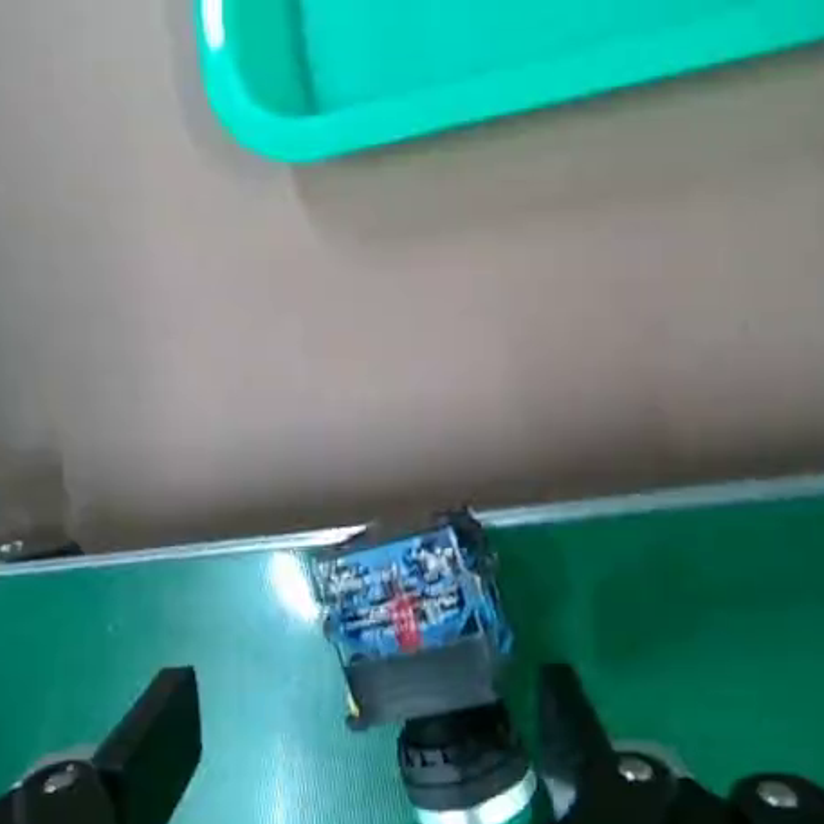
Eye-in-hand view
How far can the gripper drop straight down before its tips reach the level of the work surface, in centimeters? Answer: The tool tip's height over the work surface is 9.4 cm.
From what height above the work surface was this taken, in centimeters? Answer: The camera is 24.1 cm above the work surface.
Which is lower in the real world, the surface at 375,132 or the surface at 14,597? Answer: The one that's lower is the surface at 375,132.
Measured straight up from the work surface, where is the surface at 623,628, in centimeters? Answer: Relative to the work surface, the height of the surface at 623,628 is 6.9 cm.
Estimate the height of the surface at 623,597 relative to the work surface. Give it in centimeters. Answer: Relative to the work surface, the height of the surface at 623,597 is 6.9 cm.
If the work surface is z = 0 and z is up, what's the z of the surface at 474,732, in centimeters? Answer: Measured up from the work surface, the surface at 474,732 is at 9.0 cm.
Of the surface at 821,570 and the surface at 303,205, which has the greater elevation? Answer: The one that's higher is the surface at 821,570.
